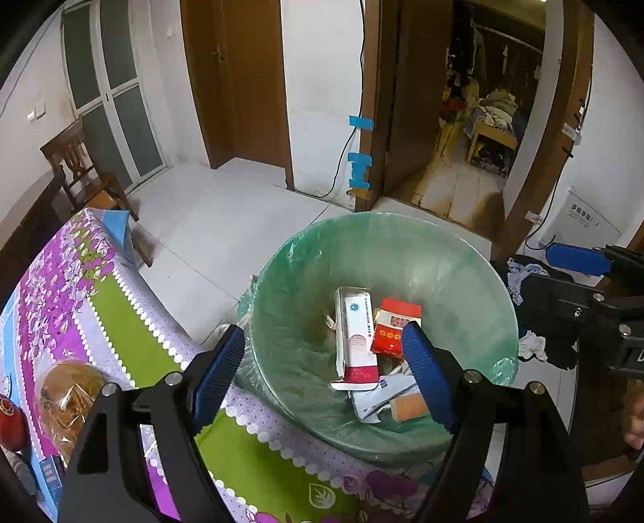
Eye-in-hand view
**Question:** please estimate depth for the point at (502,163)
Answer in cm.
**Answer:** Approximately 184.0 cm.

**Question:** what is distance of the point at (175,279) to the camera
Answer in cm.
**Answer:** 121.9 cm or so.

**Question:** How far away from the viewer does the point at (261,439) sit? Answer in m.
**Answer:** I'd say 0.118 m.

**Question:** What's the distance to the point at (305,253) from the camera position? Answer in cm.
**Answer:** About 25.8 cm.

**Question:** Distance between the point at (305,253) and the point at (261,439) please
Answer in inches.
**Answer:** 7.2 in

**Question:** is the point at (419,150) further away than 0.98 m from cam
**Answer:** yes

